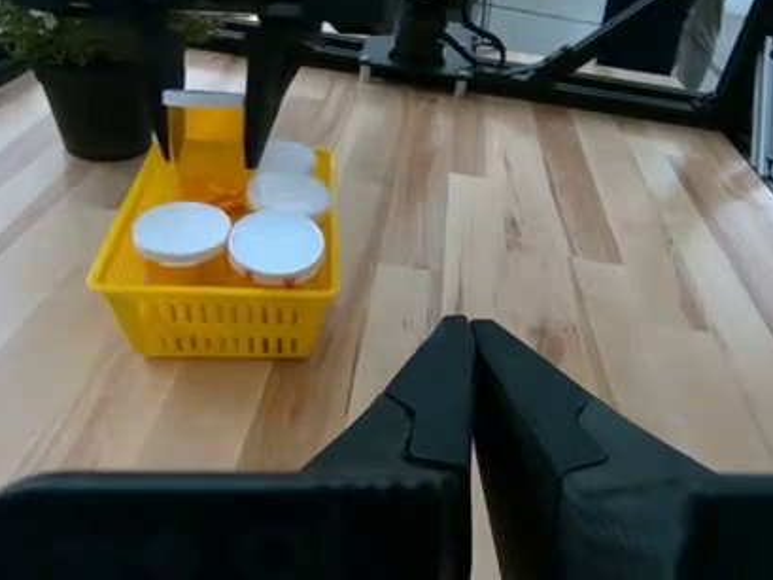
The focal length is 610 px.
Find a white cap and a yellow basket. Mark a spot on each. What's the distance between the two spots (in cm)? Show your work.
White cap: at (182, 229), depth ≈ 29.3 cm
Yellow basket: at (237, 318), depth ≈ 29.5 cm
Gap across the image ≈ 5.0 cm
Depth gap = 29.5 − 29.3 = 0.2 cm
Distance = √(gap across the image² + depth gap²) = √(5.0² + 0.2²) = 5.0 cm
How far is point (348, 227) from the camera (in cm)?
43.9
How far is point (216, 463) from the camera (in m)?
0.270
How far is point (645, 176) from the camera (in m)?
0.575
